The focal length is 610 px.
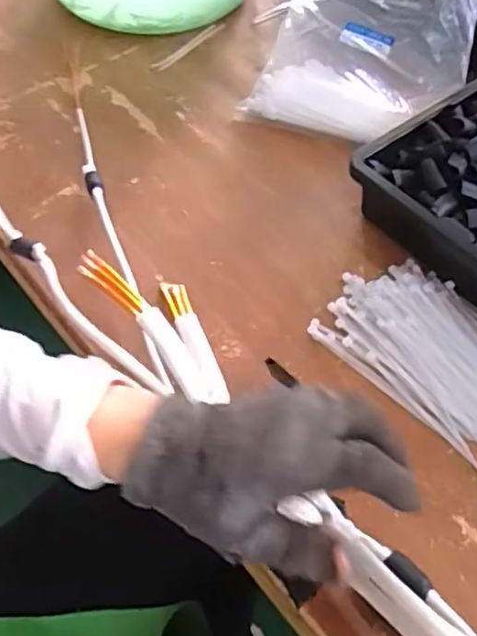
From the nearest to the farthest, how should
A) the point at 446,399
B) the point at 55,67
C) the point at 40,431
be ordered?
1. the point at 40,431
2. the point at 446,399
3. the point at 55,67

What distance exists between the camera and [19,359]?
1.130 feet

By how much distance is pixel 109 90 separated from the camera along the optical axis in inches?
26.02

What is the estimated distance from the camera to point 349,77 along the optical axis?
1.983 ft

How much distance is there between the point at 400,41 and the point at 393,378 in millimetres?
370

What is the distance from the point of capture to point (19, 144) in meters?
0.624

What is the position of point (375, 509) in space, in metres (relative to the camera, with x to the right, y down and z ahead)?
(0.094, 0.128, 0.401)

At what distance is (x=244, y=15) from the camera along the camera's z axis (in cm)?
72.5

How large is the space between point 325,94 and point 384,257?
0.198 metres

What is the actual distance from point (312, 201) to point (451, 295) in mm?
160

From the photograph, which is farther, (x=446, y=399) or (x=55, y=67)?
(x=55, y=67)

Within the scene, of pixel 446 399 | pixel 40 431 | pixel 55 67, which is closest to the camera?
pixel 40 431

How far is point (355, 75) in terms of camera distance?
1.971 feet

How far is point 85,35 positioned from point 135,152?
0.215 meters

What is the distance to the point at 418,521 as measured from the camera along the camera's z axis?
398mm

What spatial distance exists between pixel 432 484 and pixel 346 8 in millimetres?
501

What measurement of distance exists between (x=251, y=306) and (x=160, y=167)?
0.610ft

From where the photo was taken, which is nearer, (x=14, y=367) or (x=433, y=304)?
(x=14, y=367)

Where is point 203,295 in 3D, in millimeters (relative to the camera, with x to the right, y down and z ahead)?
(-25, -18, 511)

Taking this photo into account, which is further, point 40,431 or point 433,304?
point 433,304

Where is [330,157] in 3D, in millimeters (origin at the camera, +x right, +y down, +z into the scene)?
(93, -156, 593)

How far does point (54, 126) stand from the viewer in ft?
2.076

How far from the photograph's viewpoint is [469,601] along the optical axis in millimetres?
367
